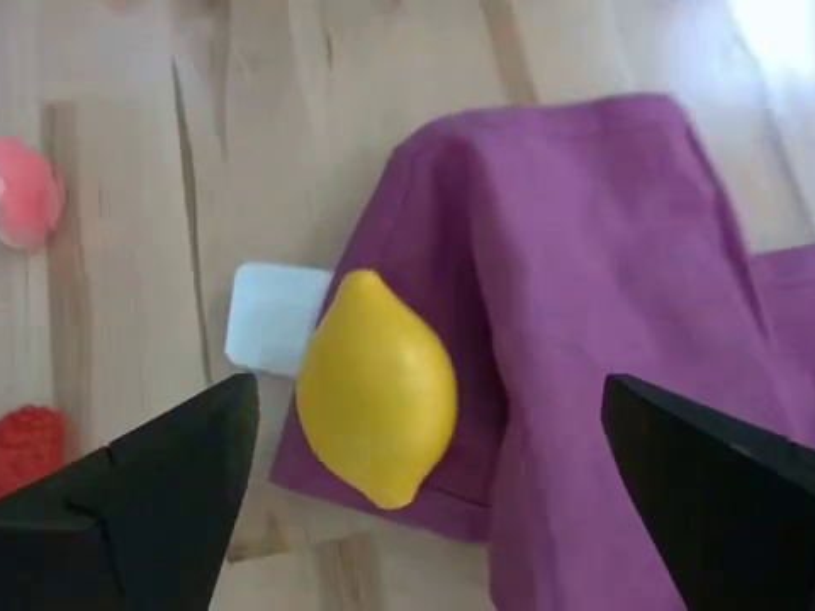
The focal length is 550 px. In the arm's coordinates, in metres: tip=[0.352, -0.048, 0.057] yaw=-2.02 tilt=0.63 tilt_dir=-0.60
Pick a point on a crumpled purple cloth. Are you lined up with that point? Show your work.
Crumpled purple cloth: pixel (652, 291)
Where the gripper would land if it went straight down: (426, 408)
Error right in the picture: about 0.082 m
Error up in the picture: about 0.040 m
Picture right, in the arm's axes = (cos(yaw), sin(yaw)) = (cos(-2.02), sin(-2.02)) = (-0.434, -0.901)
Picture up, in the arm's axes = (-sin(yaw), cos(yaw)) = (0.901, -0.434)
Move = error right * picture right + error up * picture up = 0.082 * (-0.434, -0.901) + 0.040 * (0.901, -0.434) = (0.000, -0.091) m
Goal = tip + move = (0.352, -0.048) + (0.000, -0.091) = (0.352, -0.139) m
Length of the move = sqrt(0.000^2 + (-0.091)^2) = 0.091 m
Lined up (within 0.02 m)? 0.091 >= 0.02, so no
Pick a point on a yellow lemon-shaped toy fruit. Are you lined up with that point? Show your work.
Yellow lemon-shaped toy fruit: pixel (376, 389)
Where the gripper would land if it went straight down: (426, 408)
Error right in the picture: about -0.012 m
Error up in the picture: about 0.004 m
Picture right, in the arm's axes = (cos(yaw), sin(yaw)) = (cos(-2.02), sin(-2.02)) = (-0.434, -0.901)
Picture up, in the arm's axes = (-sin(yaw), cos(yaw)) = (0.901, -0.434)
Move = error right * picture right + error up * picture up = -0.012 * (-0.434, -0.901) + 0.004 * (0.901, -0.434) = (0.009, 0.009) m
Goal = tip + move = (0.352, -0.048) + (0.009, 0.009) = (0.361, -0.039) m
Length of the move = sqrt(0.009^2 + 0.009^2) = 0.013 m
Lined up (within 0.02 m)? 0.013 < 0.02, so yes
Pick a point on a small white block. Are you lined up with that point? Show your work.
Small white block: pixel (272, 314)
Where the gripper would land if it went straight down: (426, 408)
Error right in the picture: about -0.042 m
Error up in the picture: about 0.031 m
Picture right, in the arm's axes = (cos(yaw), sin(yaw)) = (cos(-2.02), sin(-2.02)) = (-0.434, -0.901)
Picture up, in the arm's axes = (-sin(yaw), cos(yaw)) = (0.901, -0.434)
Move = error right * picture right + error up * picture up = -0.042 * (-0.434, -0.901) + 0.031 * (0.901, -0.434) = (0.046, 0.024) m
Goal = tip + move = (0.352, -0.048) + (0.046, 0.024) = (0.398, -0.024) m
Length of the move = sqrt(0.046^2 + 0.024^2) = 0.052 m
Lined up (within 0.02 m)? 0.052 >= 0.02, so no
